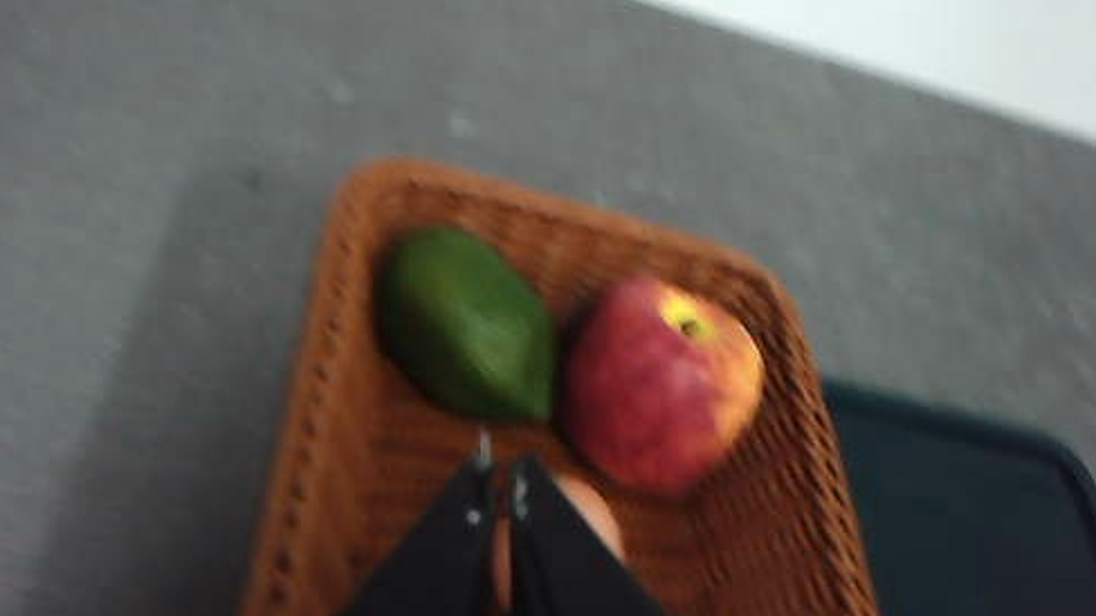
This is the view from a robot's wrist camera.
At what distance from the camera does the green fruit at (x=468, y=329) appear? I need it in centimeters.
I'd say 36.3 cm.
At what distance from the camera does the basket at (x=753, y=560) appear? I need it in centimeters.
I'd say 36.7 cm.
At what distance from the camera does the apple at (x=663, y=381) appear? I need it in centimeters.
I'd say 35.4 cm.
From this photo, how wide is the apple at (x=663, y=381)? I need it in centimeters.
Approximately 6.7 cm.
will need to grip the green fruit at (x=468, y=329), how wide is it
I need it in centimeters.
Close to 6.6 cm.
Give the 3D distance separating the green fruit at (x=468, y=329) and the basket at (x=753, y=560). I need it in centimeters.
approx 13.2 cm
